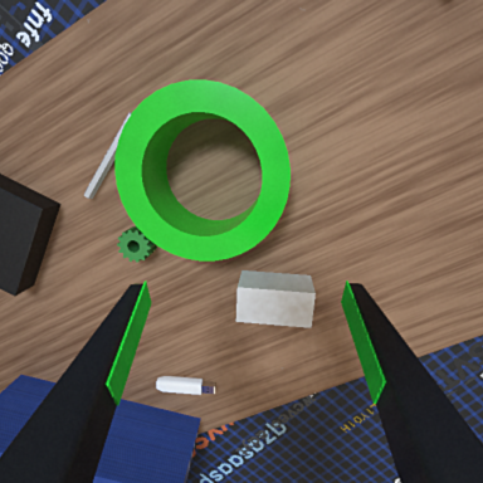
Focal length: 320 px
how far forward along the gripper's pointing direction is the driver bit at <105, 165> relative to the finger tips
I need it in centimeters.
14.6 centimetres
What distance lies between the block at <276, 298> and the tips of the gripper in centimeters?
11.9 centimetres
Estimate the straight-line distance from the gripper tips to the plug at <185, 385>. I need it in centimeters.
21.2 centimetres
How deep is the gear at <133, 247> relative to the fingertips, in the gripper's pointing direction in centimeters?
12.1 centimetres
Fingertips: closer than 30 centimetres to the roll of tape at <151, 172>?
Yep
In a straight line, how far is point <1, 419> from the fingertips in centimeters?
28.7 centimetres
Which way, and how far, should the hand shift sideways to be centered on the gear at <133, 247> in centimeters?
9.1 centimetres to the left
